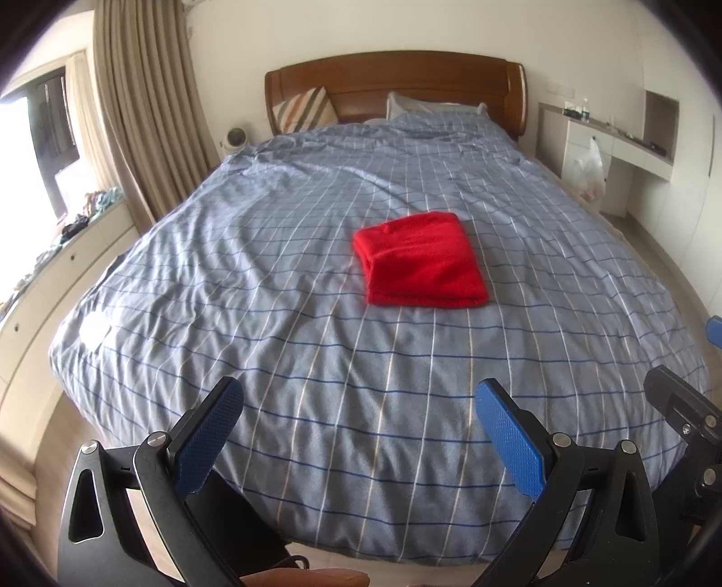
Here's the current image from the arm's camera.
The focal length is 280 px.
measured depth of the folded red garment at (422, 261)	406 mm
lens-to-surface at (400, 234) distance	494 mm
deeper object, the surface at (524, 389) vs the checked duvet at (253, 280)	The checked duvet at (253, 280)
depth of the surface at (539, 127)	1411 mm
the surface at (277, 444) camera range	271 mm
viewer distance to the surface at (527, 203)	612 mm
